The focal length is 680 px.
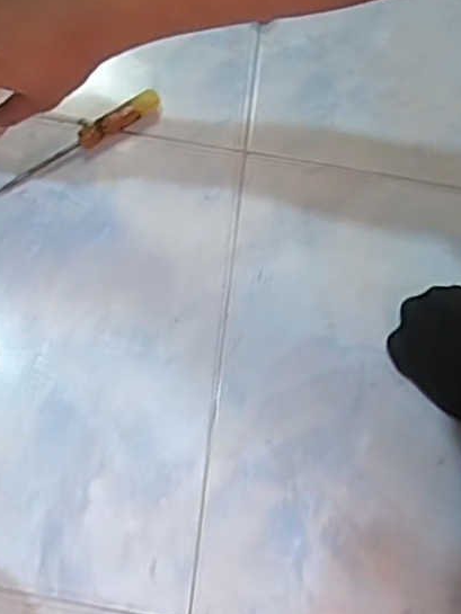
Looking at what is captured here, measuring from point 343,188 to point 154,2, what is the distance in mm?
304

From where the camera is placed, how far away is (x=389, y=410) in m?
0.61

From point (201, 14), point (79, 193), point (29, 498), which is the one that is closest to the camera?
point (201, 14)

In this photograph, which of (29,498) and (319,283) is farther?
(319,283)

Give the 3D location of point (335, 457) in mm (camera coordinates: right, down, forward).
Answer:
(80, 117, 584)

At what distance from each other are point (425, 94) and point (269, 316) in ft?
0.92

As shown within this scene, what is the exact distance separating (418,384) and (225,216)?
213 mm

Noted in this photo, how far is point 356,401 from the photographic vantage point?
60.1 centimetres

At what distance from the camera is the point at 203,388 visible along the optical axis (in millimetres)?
580

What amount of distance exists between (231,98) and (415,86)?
186mm

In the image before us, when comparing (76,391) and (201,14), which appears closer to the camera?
(201,14)

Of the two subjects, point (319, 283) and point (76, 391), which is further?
point (319, 283)

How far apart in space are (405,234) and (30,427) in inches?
14.61

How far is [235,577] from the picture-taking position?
556 millimetres

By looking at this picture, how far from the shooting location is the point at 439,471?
1.970ft

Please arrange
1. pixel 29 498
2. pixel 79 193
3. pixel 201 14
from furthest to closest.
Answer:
pixel 79 193 → pixel 29 498 → pixel 201 14

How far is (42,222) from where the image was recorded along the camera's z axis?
581 mm

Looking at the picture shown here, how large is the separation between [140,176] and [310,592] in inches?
14.30

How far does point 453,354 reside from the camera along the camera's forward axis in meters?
0.60

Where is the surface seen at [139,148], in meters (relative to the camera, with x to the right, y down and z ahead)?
(-0.084, -0.147, 0.609)

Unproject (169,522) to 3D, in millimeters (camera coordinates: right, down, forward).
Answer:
(-51, 165, 555)

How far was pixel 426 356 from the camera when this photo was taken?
0.60 m

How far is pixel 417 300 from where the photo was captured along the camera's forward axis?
613 mm
